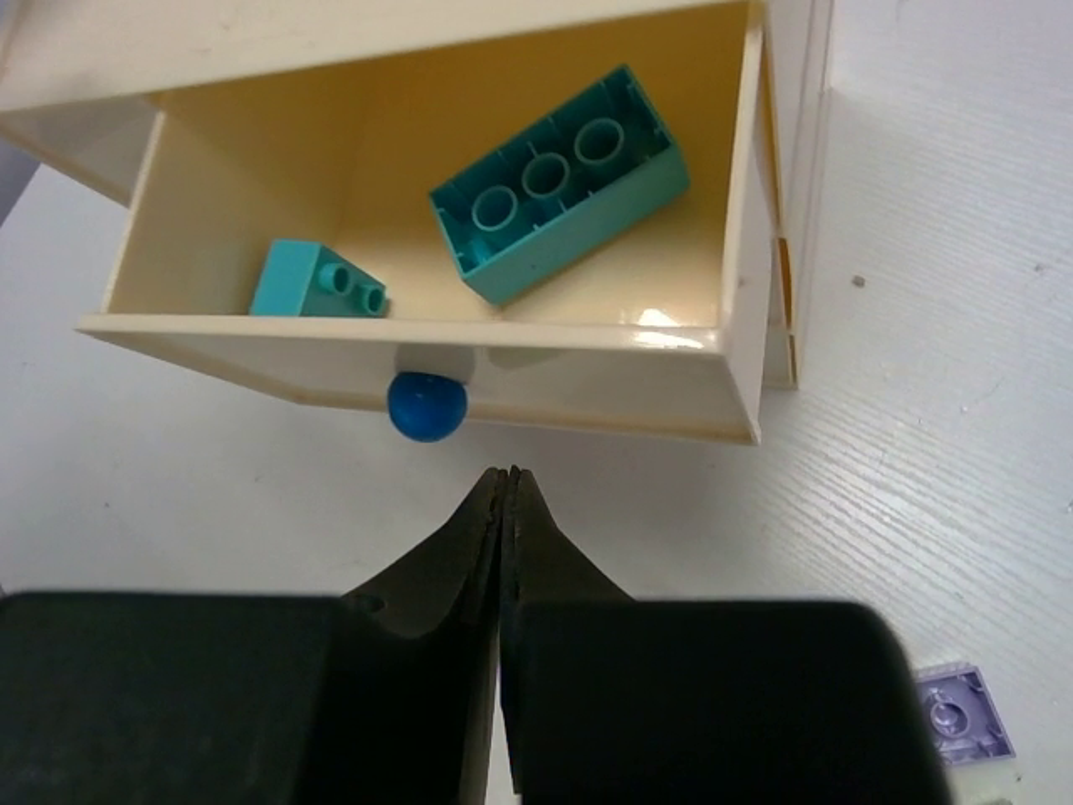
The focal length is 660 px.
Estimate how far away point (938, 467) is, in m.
0.286
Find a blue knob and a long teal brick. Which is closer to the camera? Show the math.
Blue knob: pixel (423, 406), depth: about 15.2 cm
Long teal brick: pixel (559, 185), depth: about 17.5 cm
Compare the depths: 15.2 < 17.5
Closer to the camera: blue knob
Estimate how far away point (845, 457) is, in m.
0.301
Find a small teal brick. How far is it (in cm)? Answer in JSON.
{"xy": [319, 280], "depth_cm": 18.6}
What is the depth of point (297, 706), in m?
0.031
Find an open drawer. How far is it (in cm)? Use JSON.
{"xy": [554, 373], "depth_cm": 12.6}
